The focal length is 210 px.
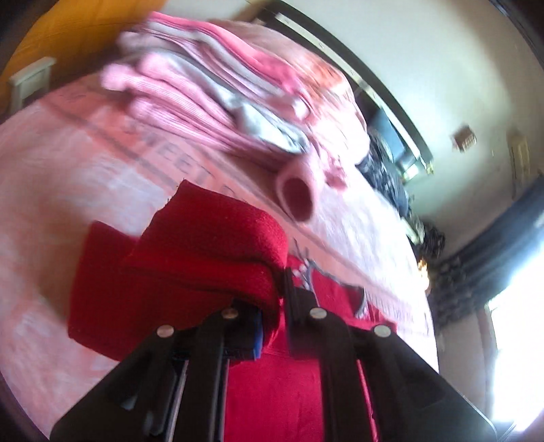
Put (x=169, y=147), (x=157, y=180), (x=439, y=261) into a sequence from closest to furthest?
(x=157, y=180) → (x=169, y=147) → (x=439, y=261)

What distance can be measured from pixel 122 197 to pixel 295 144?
1.156 feet

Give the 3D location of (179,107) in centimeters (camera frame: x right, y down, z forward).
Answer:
(-16.6, -20.4, 30.1)

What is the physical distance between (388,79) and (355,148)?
100.2cm

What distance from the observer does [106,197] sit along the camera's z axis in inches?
8.02

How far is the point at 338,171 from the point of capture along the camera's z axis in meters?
0.777

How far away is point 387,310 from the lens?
0.514 metres

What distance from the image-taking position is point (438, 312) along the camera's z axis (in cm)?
183.3

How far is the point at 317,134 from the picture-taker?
0.671 m

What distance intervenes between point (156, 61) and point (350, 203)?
2.375 feet

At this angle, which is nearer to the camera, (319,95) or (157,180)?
(157,180)

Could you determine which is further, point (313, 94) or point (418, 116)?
point (418, 116)

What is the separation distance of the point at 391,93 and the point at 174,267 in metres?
1.845

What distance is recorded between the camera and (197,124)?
344 millimetres

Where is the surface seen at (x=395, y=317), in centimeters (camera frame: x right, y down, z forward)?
(38.5, 29.8, 52.5)

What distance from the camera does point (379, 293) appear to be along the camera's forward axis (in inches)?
20.90

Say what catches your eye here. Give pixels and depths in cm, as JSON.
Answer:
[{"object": "red cuff", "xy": [203, 258], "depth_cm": 10.2}]

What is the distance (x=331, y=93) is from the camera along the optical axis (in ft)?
2.192
